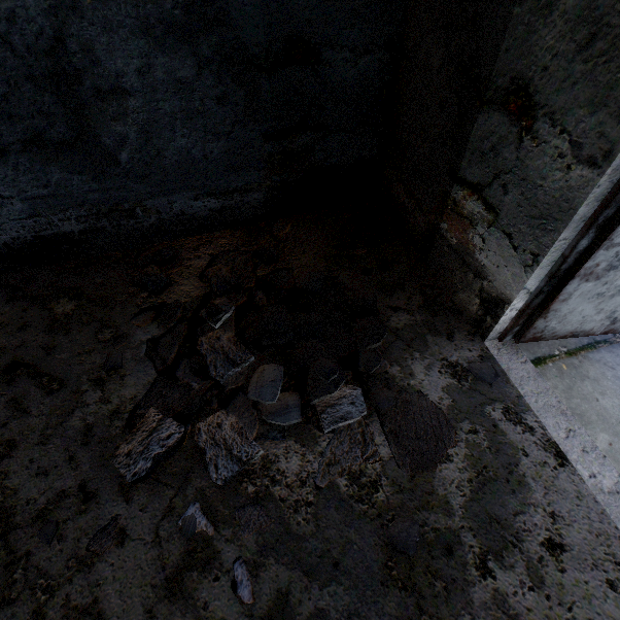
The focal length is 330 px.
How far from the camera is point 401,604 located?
4.94 ft

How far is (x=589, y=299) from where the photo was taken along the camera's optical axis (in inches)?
76.6

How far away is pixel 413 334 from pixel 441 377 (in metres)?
0.35

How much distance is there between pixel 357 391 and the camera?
2033 mm

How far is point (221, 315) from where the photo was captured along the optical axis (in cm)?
243

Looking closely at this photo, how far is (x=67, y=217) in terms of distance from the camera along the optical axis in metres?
2.63

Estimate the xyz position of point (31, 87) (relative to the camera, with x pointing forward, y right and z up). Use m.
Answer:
(1.96, -1.71, 1.37)

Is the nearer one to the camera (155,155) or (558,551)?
(558,551)

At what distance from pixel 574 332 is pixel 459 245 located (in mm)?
941

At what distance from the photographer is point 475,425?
1966mm

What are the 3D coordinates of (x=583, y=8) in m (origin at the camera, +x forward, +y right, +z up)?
(1.23, 1.03, 1.13)

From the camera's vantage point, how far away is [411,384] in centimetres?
213

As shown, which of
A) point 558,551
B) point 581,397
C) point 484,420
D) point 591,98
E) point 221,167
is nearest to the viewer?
point 591,98

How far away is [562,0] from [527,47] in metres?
0.19

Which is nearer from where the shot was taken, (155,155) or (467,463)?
(467,463)

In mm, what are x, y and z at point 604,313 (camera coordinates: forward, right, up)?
(2089, 1830, -21)

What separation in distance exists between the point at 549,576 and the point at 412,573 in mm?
616

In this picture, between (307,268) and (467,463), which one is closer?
(467,463)

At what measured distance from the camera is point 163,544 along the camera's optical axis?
5.44ft

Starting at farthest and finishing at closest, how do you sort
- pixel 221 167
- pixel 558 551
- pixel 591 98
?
1. pixel 221 167
2. pixel 558 551
3. pixel 591 98

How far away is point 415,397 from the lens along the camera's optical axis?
81.5 inches

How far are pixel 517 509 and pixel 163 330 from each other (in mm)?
2428

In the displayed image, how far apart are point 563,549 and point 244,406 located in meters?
1.76
